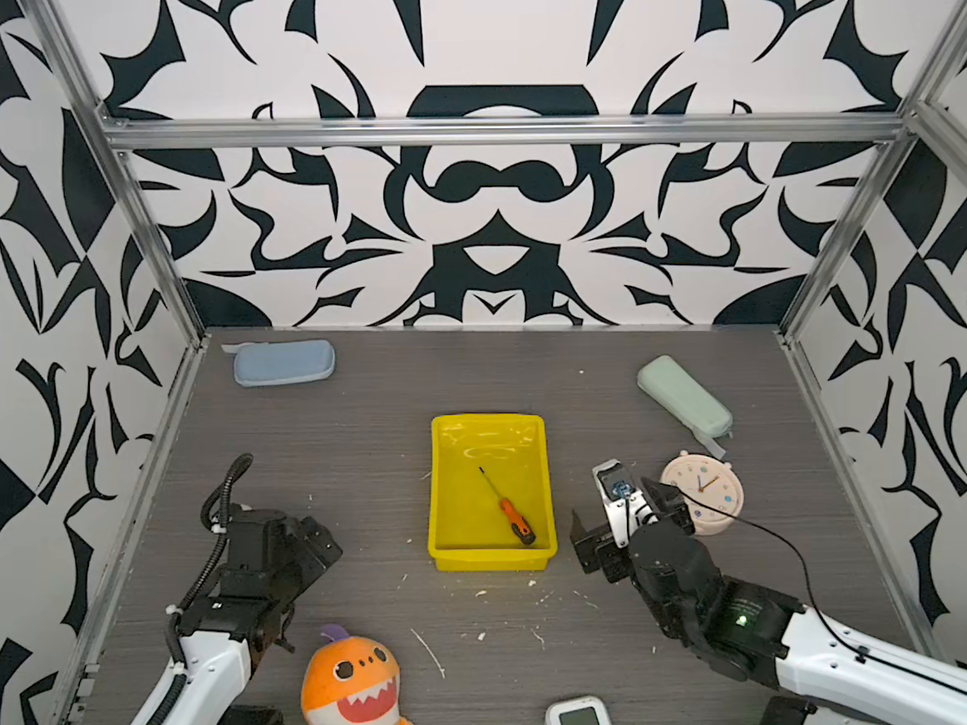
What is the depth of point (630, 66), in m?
0.90
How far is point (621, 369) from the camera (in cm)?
116.9
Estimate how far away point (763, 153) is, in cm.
100.5
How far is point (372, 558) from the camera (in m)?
0.95
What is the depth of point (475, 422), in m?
1.04
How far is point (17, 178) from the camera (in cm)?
79.5
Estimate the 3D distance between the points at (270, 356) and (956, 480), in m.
1.09
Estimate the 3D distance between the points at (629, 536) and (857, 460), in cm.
70.6
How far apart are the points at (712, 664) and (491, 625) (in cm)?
35.9
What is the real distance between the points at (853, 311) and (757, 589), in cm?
72.1
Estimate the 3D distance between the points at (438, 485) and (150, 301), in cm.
64.7
